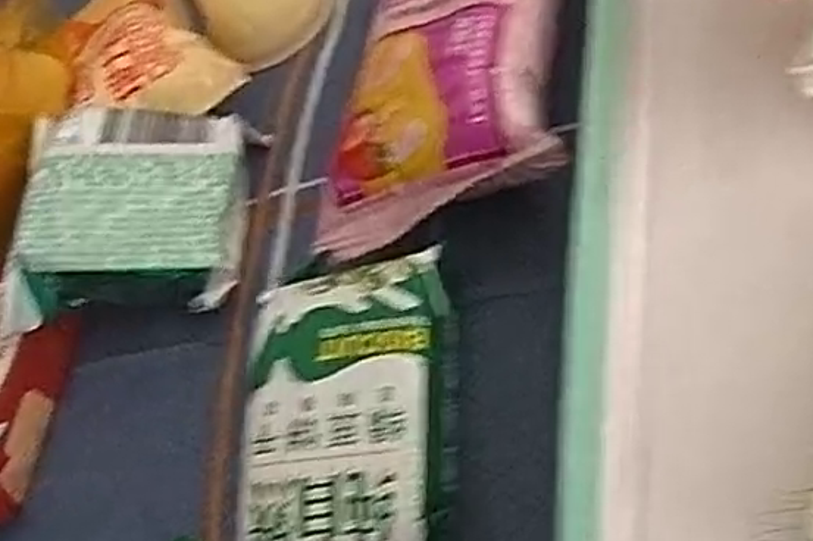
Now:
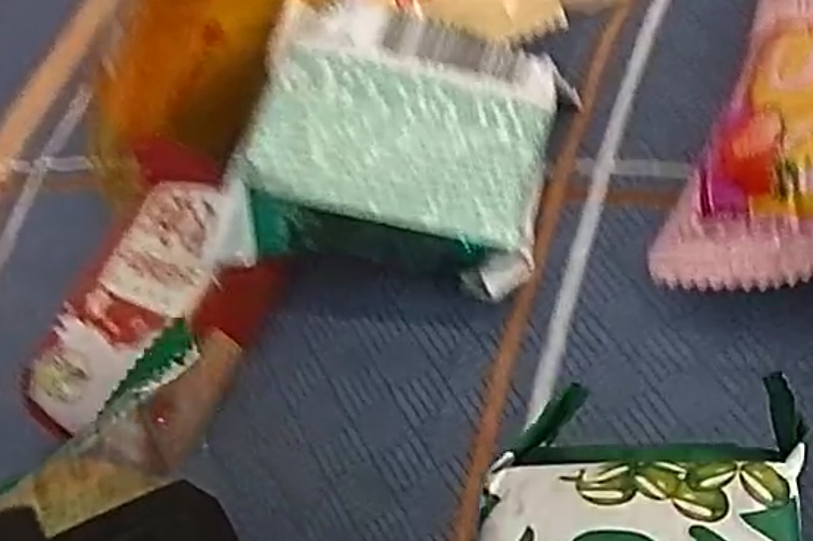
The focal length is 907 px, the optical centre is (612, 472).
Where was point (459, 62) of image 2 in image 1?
[161, 137]
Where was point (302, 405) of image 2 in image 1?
[98, 431]
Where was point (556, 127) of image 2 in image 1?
[249, 166]
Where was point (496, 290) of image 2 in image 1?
[212, 303]
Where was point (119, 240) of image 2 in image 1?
out of view
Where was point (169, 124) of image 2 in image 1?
out of view
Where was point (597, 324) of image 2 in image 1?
hidden
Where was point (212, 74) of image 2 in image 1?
out of view
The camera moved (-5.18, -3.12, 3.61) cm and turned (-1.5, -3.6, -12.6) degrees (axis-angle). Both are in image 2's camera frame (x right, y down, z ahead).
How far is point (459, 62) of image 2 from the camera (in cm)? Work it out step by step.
Match in image 1: (161, 137)
Lens distortion: too large to triangulate
Depth ≈ 17.4 cm
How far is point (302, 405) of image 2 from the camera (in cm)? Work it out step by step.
Match in image 1: (98, 431)
Lens distortion: too large to triangulate
Depth ≈ 19.0 cm
